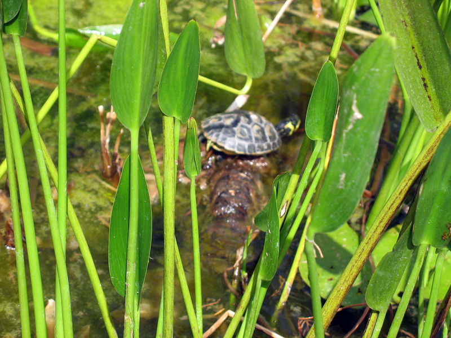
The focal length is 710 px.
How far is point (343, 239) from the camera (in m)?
0.876
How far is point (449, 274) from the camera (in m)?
0.803
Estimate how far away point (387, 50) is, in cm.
44.7
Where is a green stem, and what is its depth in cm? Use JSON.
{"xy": [197, 255], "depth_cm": 61.9}
